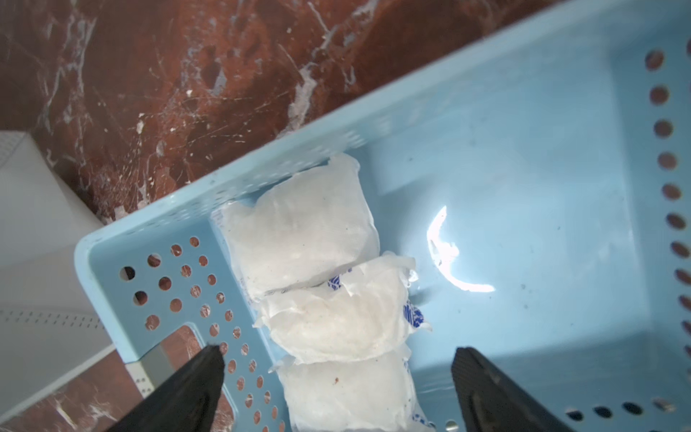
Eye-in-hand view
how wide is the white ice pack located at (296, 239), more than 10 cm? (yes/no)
no
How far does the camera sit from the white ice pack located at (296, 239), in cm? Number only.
14.3
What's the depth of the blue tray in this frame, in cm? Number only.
14.7
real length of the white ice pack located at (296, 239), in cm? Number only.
9.3
